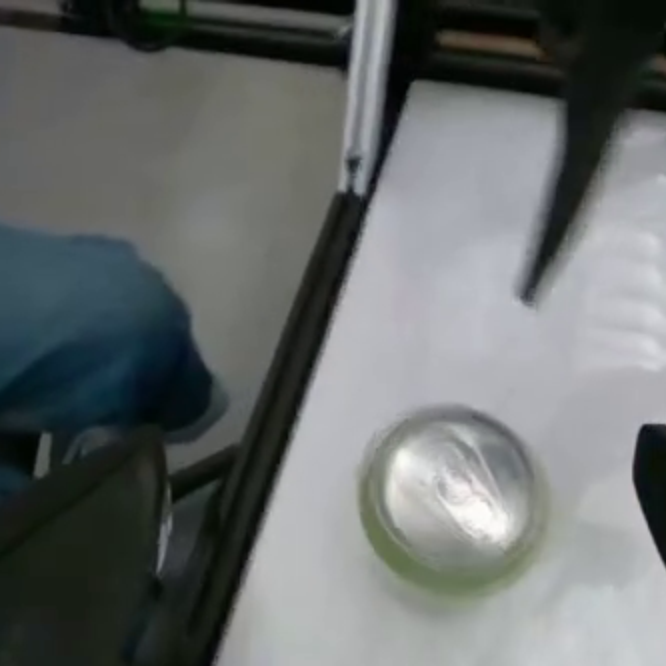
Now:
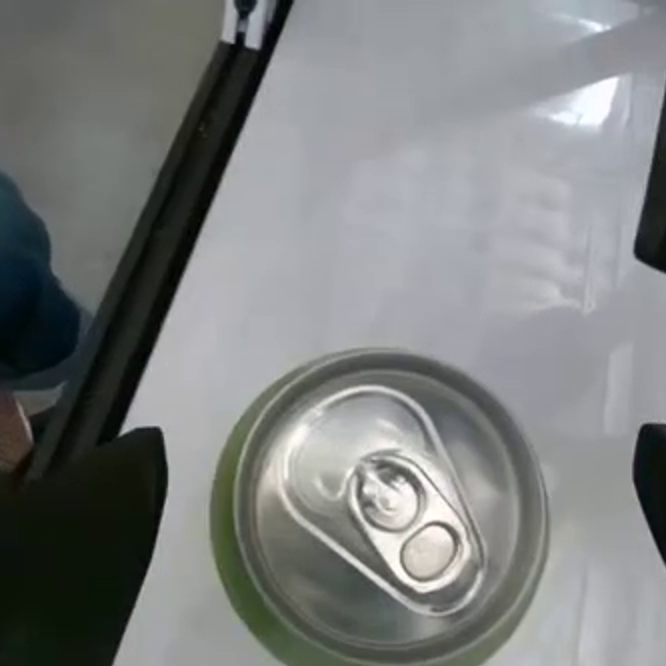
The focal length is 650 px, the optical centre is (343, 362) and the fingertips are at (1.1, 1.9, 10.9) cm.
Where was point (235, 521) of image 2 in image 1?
[375, 504]
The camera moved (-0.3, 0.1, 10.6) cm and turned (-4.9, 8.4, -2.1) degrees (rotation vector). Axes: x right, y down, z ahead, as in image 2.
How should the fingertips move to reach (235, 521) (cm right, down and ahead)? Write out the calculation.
Same point in image 1: (375, 504)
Lens distortion: small
Without the rotation = (375, 504) rotated by (4.9, -8.4, 2.1) degrees = (276, 446)
Shift in y = 446 - 521 = -75 px
Pixels from centre = 446 - 362 = 84 px
Depth = (focal length * move down - pixels from centre * move ahead) / shift = (650 * 0.1 - 84 * 10.6) / (-75) = (65 - 890.4) / (-75) = -825.4 / (-75) = 11.0 cm
Right of the camera = (x - centre x) * depth / focal length = (235 - 343) * 11.0 / 650 = -1.8 cm
Down from the camera = (y - centre y) * depth / focal length = (521 - 362) * 11.0 / 650 = 2.7 cm
Offset = (right, down, depth) - fingertips = (-1.8, 2.7, 11.0) - (1.1, 1.9, 10.9) = (-2.9, 0.8, 0.1) cm
Between the fingers? maybe
